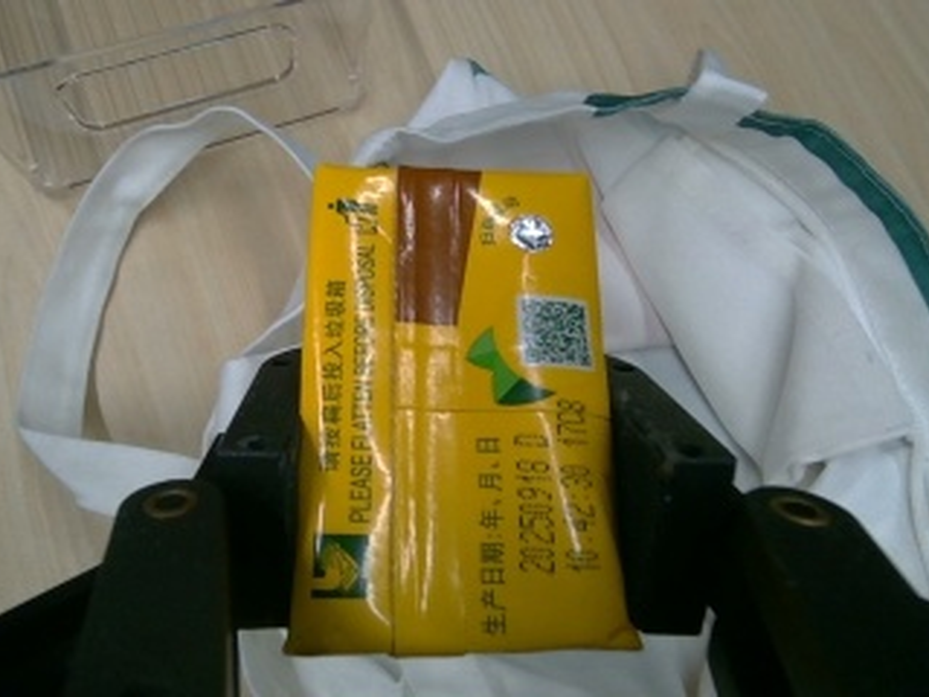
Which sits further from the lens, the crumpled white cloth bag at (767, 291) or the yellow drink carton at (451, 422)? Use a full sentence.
Between the yellow drink carton at (451, 422) and the crumpled white cloth bag at (767, 291), the more distant from the lens is the crumpled white cloth bag.

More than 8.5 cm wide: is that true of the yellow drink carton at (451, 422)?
nope

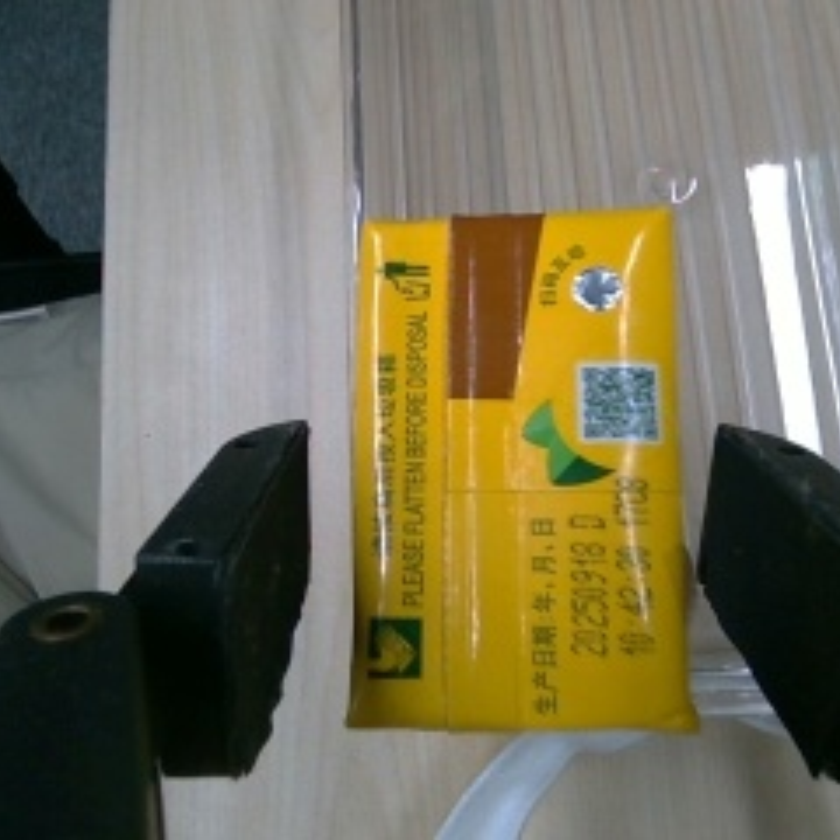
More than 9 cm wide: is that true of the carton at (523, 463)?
nope

